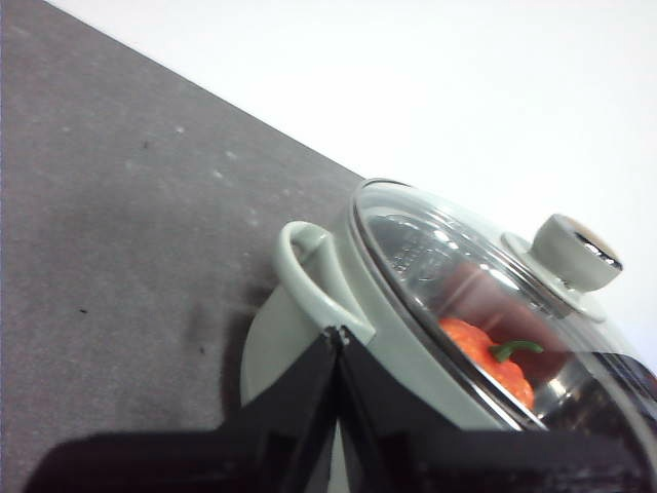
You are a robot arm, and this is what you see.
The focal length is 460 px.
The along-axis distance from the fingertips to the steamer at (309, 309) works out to 58 mm.
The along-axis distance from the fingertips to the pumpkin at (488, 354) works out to 145 mm.
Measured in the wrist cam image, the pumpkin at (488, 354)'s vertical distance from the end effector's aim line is 100 mm down.
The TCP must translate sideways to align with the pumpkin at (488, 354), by 98 mm to the right.
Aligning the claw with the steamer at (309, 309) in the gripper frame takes 11 mm to the left and 21 mm down.
